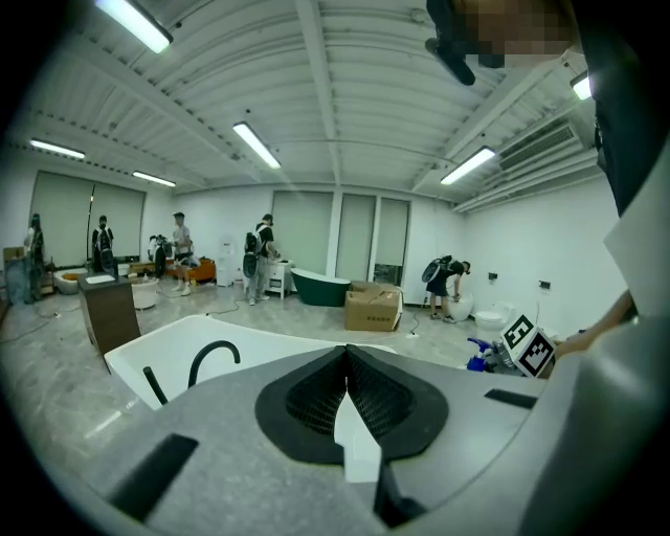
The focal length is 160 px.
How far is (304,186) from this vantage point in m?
3.440

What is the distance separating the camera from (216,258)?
3.626 metres

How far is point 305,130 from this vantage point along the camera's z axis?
1.821 meters

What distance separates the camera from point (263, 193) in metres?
3.454

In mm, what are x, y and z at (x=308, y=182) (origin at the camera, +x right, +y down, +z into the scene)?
(-758, -2016, 3409)

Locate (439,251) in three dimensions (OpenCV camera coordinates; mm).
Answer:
(2341, -400, 3414)

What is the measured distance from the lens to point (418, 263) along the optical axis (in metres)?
3.505

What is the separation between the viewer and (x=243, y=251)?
3.598m

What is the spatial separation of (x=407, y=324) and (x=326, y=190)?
329.0cm

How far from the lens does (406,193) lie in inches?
131.88

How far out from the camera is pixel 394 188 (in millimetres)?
3141

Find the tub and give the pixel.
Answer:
(147, 350)

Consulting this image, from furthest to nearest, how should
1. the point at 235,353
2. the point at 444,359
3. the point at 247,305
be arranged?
the point at 247,305
the point at 444,359
the point at 235,353

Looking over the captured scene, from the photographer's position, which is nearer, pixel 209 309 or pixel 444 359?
pixel 444 359

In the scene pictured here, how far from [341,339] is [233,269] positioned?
333.8 cm

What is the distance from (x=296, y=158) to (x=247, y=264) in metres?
2.192

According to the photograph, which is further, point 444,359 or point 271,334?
point 444,359

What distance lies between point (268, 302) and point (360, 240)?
7.879 ft
